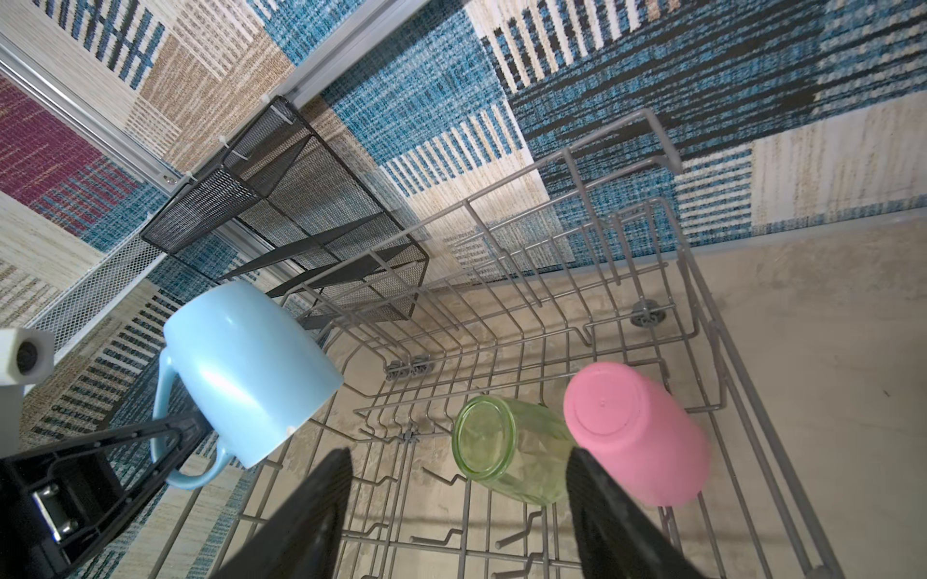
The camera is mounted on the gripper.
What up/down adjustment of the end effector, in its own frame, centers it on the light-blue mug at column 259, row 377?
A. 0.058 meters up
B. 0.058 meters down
B
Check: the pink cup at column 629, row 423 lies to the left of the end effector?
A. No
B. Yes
A
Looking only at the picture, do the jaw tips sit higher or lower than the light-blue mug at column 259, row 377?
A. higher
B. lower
B
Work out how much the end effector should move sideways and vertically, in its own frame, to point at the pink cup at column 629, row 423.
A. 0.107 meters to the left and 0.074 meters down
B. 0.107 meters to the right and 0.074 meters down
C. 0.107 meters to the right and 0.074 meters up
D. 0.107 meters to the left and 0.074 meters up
B
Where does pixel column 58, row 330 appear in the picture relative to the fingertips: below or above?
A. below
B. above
B
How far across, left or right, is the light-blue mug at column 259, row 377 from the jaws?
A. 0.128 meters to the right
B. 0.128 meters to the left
B
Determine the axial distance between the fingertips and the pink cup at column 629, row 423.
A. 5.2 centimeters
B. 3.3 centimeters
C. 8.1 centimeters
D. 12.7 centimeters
C
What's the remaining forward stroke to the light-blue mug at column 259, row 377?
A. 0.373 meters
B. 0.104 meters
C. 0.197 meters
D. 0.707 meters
B
